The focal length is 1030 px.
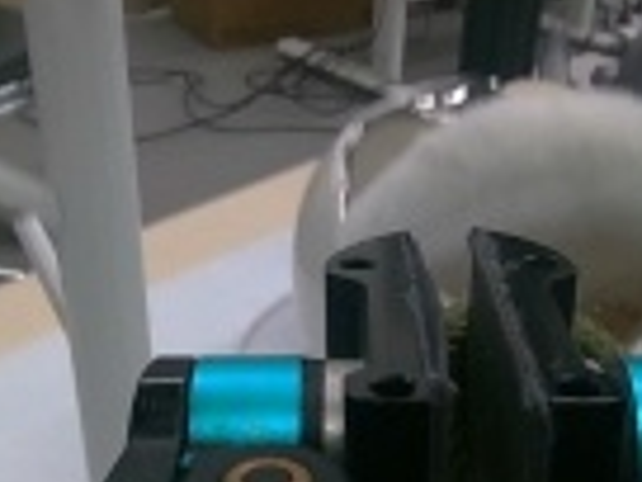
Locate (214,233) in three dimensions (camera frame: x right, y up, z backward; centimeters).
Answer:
(-5.2, 0.3, -51.0)

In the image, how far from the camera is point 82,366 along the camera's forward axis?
0.841 ft

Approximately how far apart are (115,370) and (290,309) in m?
0.175

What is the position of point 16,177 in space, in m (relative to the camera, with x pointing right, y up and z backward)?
(-0.066, 0.013, -0.226)

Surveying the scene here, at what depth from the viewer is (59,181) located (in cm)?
23.2

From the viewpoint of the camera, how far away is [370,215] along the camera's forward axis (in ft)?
0.981

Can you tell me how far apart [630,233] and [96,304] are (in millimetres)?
152

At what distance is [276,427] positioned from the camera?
88 mm

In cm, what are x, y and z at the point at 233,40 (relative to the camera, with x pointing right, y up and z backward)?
(-22.2, 51.0, -268.7)

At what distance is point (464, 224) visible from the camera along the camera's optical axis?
280 millimetres

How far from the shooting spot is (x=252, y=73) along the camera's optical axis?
2.532 m

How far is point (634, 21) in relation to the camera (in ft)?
9.737

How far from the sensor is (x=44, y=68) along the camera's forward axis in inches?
8.61

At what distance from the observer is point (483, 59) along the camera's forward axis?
57.66 inches

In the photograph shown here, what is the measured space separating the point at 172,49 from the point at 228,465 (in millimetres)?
2665

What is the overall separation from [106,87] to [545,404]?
0.159 metres
